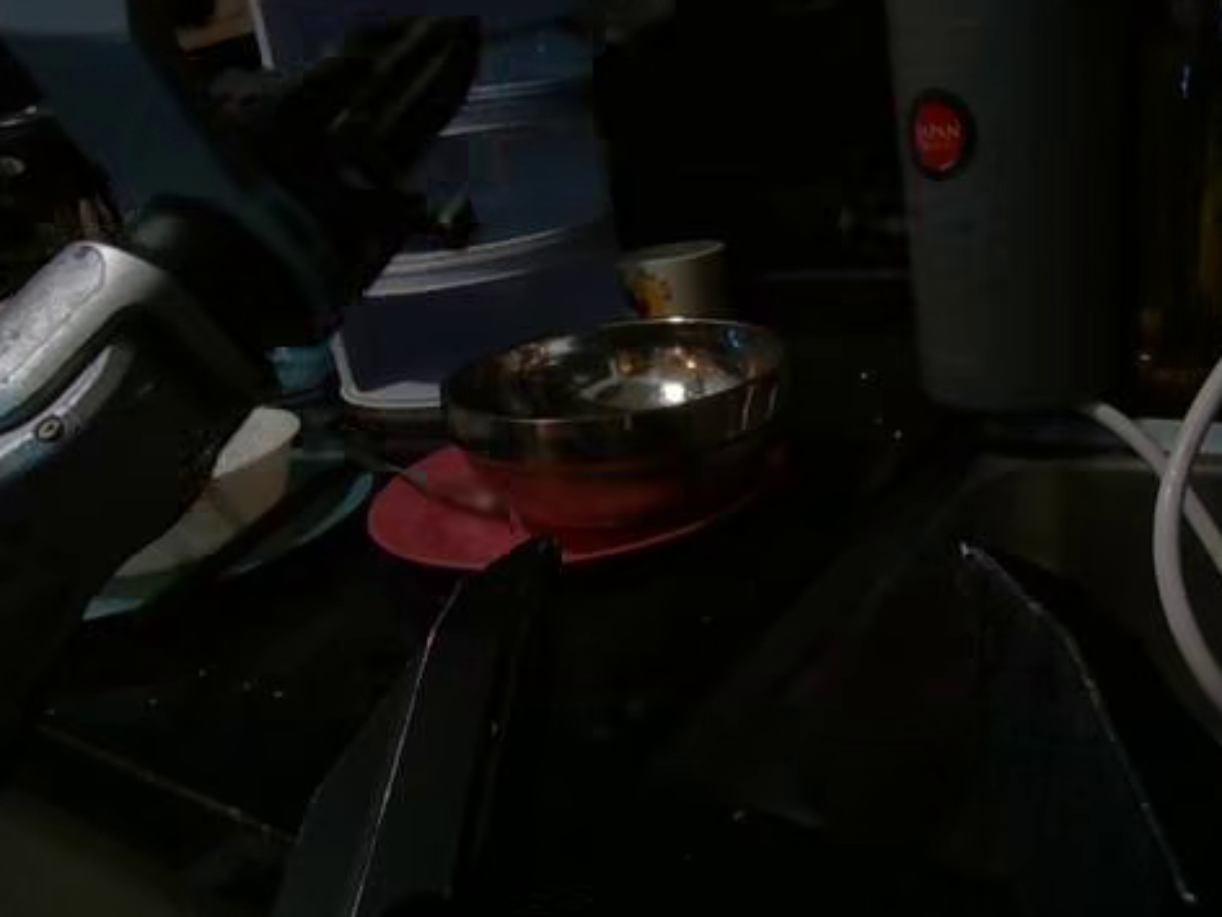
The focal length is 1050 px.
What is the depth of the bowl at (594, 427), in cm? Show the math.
Actual span: about 14.7 cm
Opposite edges: (455, 441), (780, 409)
Span in pixels = sqrt((780 - 455)^2 + (441 - 409)^2) = 327 px
Depth = focal length * actual span / span in pixels = 1050 * 14.7 / 327 = 47.2 cm
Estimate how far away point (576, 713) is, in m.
0.369
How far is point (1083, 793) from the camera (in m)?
0.081
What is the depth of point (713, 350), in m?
0.545
